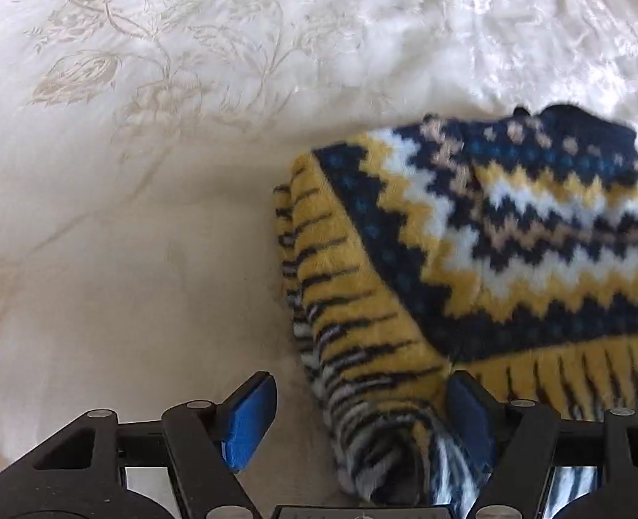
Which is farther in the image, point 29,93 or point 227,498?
point 29,93

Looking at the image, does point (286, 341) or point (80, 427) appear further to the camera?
point (286, 341)

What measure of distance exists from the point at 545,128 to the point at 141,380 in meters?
0.243

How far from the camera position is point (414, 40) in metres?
0.304

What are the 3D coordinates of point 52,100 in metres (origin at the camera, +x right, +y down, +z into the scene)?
(-0.162, -0.096, 0.227)

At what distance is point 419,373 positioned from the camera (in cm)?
15.5

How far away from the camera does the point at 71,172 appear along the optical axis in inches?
8.25

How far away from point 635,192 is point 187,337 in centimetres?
24.7

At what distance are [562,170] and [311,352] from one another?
16.5cm

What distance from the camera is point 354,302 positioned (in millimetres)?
171

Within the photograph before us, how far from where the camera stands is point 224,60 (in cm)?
26.0

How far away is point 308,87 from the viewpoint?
25.9 cm

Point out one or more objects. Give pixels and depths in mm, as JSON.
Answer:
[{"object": "cream floral-embroidered bedspread", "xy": [123, 128], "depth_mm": 228}]

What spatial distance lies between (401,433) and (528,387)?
0.059 m

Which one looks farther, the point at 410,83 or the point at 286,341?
the point at 410,83

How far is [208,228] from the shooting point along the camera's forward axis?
19.9 cm

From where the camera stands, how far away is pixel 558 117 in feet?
0.777

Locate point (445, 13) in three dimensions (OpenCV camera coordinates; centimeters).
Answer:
(10.2, -21.0, 33.4)
